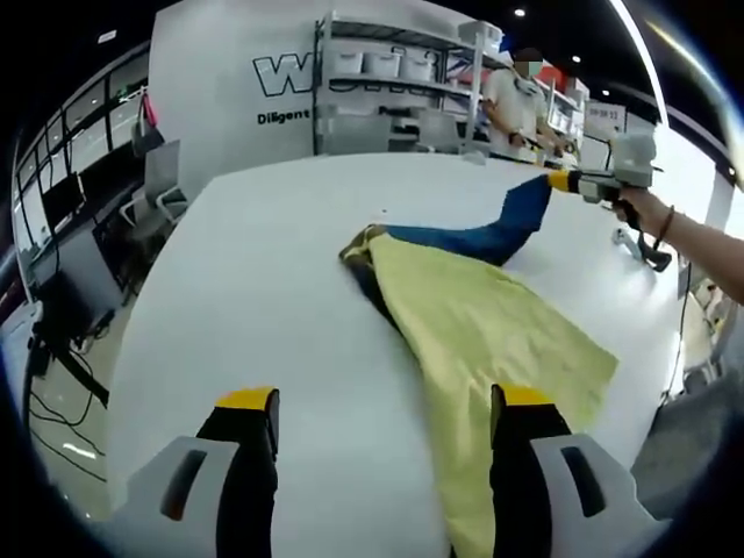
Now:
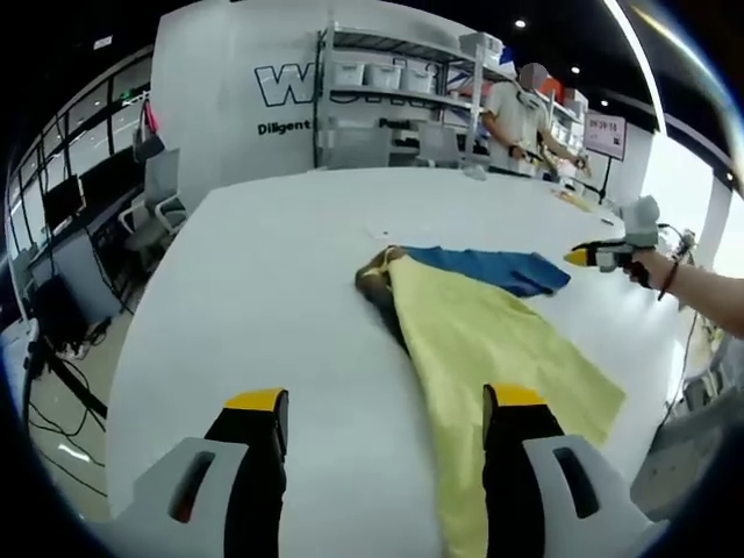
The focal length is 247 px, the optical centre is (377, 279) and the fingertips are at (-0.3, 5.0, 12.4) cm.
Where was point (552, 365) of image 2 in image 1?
[542, 333]
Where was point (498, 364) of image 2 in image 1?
[486, 333]
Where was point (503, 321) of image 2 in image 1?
[489, 292]
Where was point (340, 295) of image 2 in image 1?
[329, 276]
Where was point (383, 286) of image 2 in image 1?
[364, 264]
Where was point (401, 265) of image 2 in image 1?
[381, 243]
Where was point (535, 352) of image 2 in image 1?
[523, 321]
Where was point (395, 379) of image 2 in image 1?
[383, 352]
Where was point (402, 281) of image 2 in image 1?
[383, 258]
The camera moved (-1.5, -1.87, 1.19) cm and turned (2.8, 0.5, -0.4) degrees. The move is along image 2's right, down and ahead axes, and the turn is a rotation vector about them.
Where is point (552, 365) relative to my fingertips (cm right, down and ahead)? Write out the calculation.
In image 1: (542, 333)
Lens distortion: too large to triangulate
Estimated depth ≈ 23.1 cm
Right of the camera ≈ 21.4 cm
Down from the camera ≈ 10.5 cm
Offset = (right, down, depth) - fingertips = (21.4, 10.5, 23.1) - (-0.3, 5.0, 12.4) = (21.7, 5.5, 10.7) cm
Between the fingers? no
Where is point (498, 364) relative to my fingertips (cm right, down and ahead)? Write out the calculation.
In image 1: (486, 333)
Lens distortion: too large to triangulate
Estimated depth ≈ 23.7 cm
Right of the camera ≈ 13.3 cm
Down from the camera ≈ 9.4 cm
Offset = (right, down, depth) - fingertips = (13.3, 9.4, 23.7) - (-0.3, 5.0, 12.4) = (13.6, 4.4, 11.3) cm
Between the fingers? no
